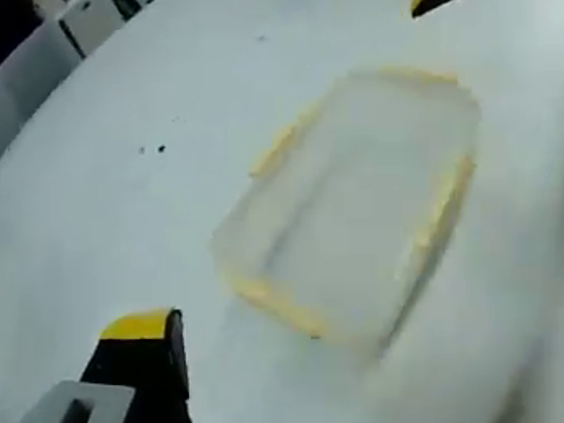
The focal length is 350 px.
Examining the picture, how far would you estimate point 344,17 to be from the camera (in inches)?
16.24

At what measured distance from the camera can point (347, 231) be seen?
0.25 metres

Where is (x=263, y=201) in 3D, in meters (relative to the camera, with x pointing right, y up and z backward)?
(-0.015, 0.008, -0.295)

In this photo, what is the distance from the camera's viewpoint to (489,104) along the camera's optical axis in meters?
0.26

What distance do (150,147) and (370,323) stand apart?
32.0 cm

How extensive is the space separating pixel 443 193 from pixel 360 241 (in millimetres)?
71

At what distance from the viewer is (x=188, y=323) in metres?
0.26

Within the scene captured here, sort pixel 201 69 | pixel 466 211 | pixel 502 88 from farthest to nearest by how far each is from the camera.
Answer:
pixel 201 69 → pixel 502 88 → pixel 466 211

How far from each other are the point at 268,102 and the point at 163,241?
0.18 metres

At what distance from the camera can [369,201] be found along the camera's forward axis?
258 mm

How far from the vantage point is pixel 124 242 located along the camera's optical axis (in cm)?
33.5

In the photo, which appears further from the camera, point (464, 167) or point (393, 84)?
point (393, 84)

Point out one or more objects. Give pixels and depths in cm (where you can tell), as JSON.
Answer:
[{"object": "clear plastic container", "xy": [352, 206]}, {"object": "round white table", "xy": [180, 83], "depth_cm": 46.1}]

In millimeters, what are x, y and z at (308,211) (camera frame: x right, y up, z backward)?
(21, 0, -274)

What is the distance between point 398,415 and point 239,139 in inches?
11.06

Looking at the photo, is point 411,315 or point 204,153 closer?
point 411,315

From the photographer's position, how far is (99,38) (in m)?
2.15

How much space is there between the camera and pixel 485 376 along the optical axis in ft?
0.55
